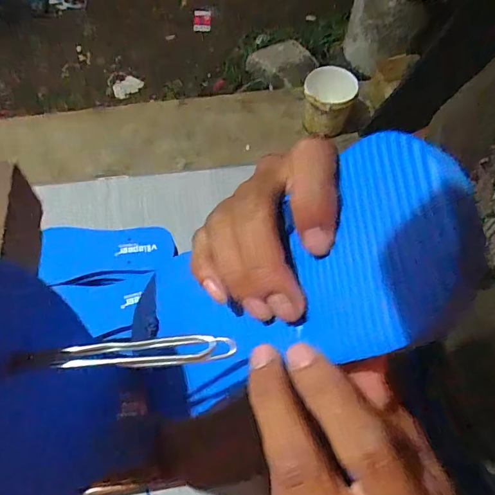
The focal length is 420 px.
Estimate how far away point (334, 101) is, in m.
0.979
